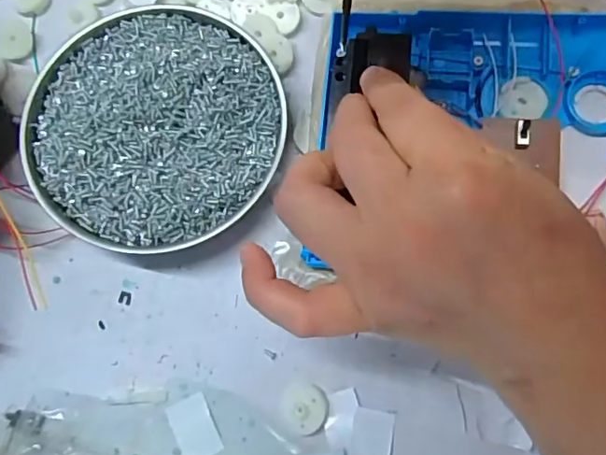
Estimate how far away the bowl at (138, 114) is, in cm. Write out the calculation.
Opposite edges: (20, 126), (288, 126)
Actual span ≈ 14.5 cm
Span in pixels = 288 − 20 = 268 px
Focal length ≈ 530 px
Distance from the camera = focal length × actual span / span in pixels = 530 × 14.5 / 268 = 28.7 cm
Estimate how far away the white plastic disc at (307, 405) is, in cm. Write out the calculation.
Opposite edges: (304, 381), (304, 436)
Actual span ≈ 2.7 cm
Span in pixels = 436 − 381 = 55 px
Distance from the camera = focal length × actual span / span in pixels = 530 × 2.7 / 55 = 26.0 cm
